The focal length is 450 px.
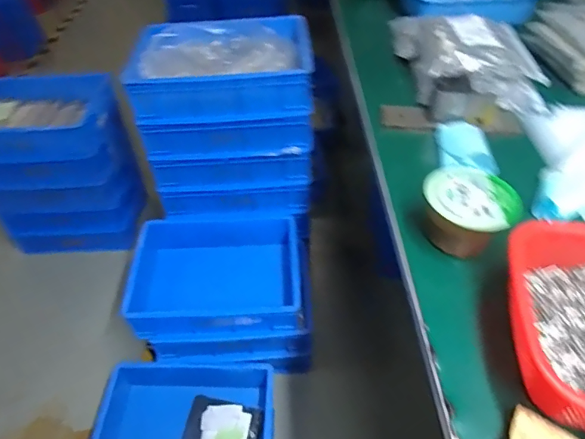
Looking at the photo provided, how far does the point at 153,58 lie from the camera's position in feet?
3.443

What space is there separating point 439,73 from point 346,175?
923 millimetres

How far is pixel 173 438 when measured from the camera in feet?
3.484

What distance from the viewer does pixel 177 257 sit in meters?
1.270

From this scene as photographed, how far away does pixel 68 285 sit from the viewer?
1763mm

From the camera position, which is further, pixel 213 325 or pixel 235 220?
pixel 235 220

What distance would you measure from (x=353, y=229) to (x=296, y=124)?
66.4 cm

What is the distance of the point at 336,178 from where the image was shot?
169.4cm

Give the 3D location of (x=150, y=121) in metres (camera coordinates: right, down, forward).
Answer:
(-0.321, -0.222, 0.996)

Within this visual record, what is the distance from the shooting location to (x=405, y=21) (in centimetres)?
93.2

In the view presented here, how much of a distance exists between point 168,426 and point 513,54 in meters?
1.075

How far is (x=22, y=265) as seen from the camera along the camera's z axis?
5.664 feet

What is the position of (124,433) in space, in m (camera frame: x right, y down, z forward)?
(-0.398, 0.507, 1.058)

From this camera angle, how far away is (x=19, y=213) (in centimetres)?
139.1

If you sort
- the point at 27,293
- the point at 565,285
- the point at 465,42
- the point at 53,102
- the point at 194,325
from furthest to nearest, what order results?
the point at 27,293, the point at 53,102, the point at 194,325, the point at 465,42, the point at 565,285

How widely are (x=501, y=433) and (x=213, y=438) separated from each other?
83.3 centimetres

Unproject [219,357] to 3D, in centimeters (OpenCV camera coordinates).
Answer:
(-18.6, 34.9, 113.8)

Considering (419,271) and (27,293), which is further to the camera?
(27,293)

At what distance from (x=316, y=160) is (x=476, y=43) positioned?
1002 millimetres

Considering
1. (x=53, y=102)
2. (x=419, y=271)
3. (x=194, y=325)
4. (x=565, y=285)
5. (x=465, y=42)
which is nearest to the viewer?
(x=565, y=285)

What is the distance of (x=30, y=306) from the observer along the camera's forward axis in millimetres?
1701

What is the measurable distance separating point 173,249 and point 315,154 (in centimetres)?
71.4
